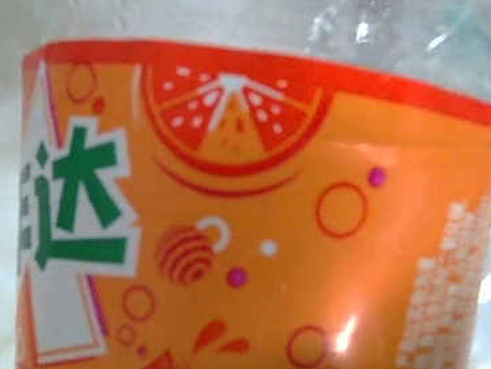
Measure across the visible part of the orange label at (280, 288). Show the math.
Real size ≈ 5.6 cm
Endpoints: (21, 283), (477, 293)
Size in the image = √((477 - 21)² + (293 - 283)²) = 456 px
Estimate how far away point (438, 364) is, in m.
0.062
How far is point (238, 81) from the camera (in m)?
0.053
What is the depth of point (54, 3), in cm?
16.7
